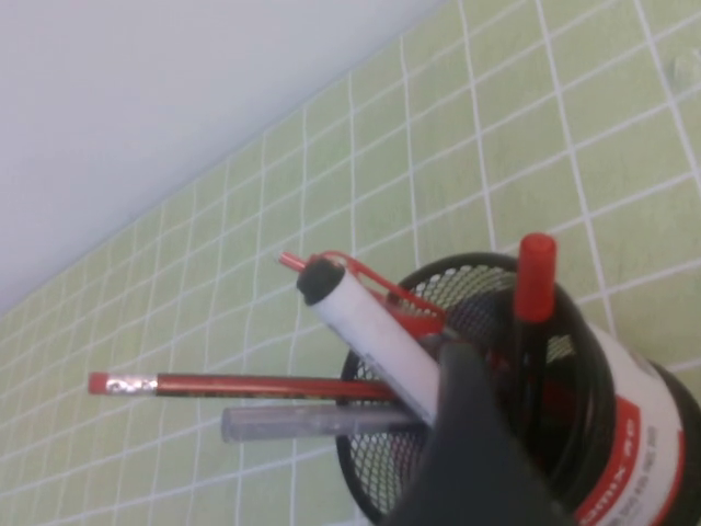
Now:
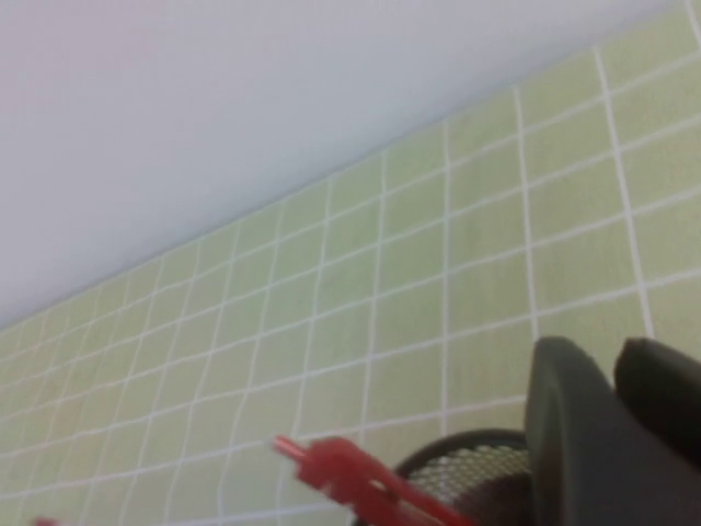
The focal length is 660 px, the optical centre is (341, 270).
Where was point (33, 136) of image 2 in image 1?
[28, 103]
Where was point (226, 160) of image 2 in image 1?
[206, 103]
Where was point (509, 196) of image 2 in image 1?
[460, 94]
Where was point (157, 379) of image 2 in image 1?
[173, 310]
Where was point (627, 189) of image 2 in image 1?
[556, 69]
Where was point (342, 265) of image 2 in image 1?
[322, 181]
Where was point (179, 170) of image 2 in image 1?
[165, 118]
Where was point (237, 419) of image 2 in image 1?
[247, 327]
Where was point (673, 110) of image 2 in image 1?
out of view
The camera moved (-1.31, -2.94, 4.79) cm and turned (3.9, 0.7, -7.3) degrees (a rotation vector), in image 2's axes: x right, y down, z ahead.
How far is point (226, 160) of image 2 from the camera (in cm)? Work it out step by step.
Match in image 1: (206, 103)
Lens distortion: small
With the camera's turn undone = (206, 103) rotated by (-3.9, -0.7, 7.3) degrees = (219, 134)
Parallax in y = 134 - 160 = -26 px
Pixels from centre = 134 - 270 = -136 px
Depth = (focal length * move down - pixels from centre * move ahead) / parallax = (660 * (-2.94) - (-136) * 4.79) / (-26) = (-1940.4 - (-651.44)) / (-26) = -1288.96 / (-26) = 49.6 cm
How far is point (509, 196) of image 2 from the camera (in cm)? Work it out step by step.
Match in image 1: (460, 94)
Lens distortion: small
With the camera's turn undone = (460, 94) rotated by (-3.9, -0.7, 7.3) degrees = (468, 157)
Parallax in x = 468 - 509 = -41 px
Pixels from centre = 468 - 341 = 127 px
Depth = (focal length * move right - pixels from centre * move ahead) / parallax = (660 * (-1.31) - 127 * 4.79) / (-41) = (-864.6 - 608.33) / (-41) = -1472.93 / (-41) = 35.9 cm
